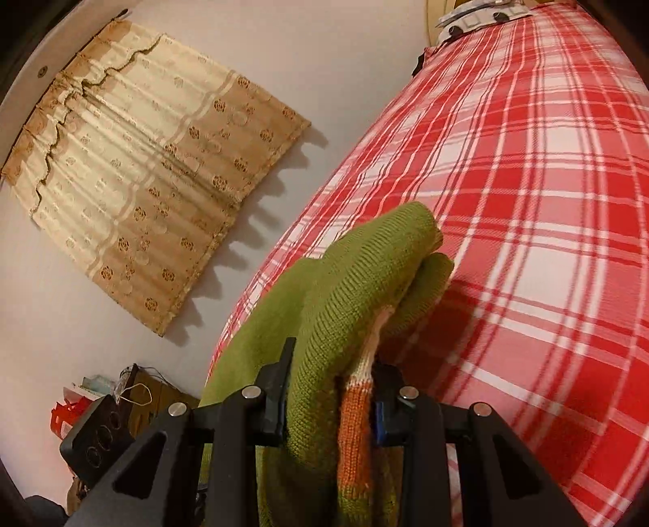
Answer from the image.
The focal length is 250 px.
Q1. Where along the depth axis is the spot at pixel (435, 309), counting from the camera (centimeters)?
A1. 17.1 centimeters

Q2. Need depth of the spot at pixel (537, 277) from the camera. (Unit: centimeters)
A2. 11.5 centimeters

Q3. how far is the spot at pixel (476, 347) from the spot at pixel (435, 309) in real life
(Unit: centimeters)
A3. 4.8 centimeters

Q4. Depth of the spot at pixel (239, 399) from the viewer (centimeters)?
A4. 7.0 centimeters

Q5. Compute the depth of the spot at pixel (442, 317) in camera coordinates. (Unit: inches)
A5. 6.4 inches

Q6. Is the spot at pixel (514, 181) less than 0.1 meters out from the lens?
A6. no

